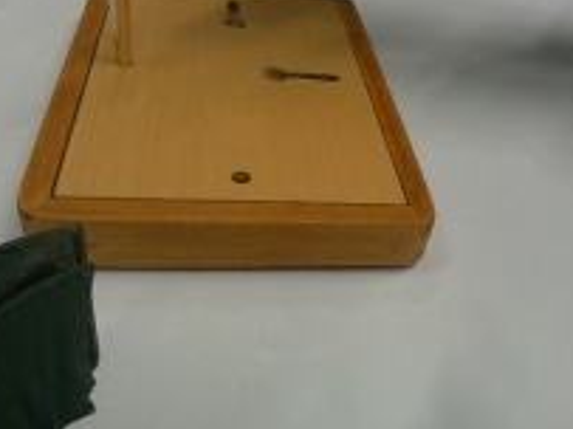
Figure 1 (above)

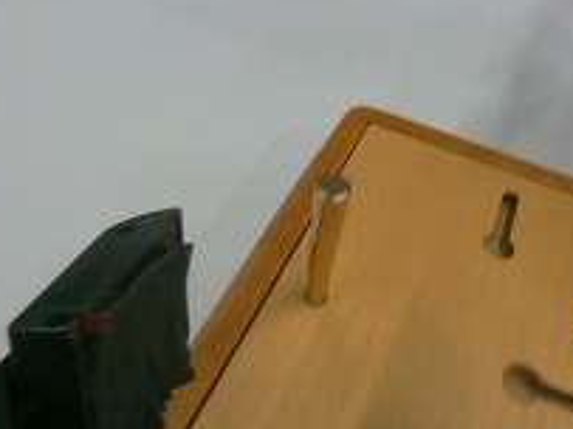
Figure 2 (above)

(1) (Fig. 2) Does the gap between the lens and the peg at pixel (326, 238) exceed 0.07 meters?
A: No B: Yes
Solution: B
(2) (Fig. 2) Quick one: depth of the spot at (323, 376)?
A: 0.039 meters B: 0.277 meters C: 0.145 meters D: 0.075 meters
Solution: C
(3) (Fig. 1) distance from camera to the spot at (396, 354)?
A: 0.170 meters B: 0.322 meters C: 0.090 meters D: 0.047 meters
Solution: A
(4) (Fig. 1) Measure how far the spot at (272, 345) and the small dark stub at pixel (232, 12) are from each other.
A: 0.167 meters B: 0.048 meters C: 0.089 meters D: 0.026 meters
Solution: A
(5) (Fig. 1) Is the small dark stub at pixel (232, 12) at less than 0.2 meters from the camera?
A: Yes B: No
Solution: B
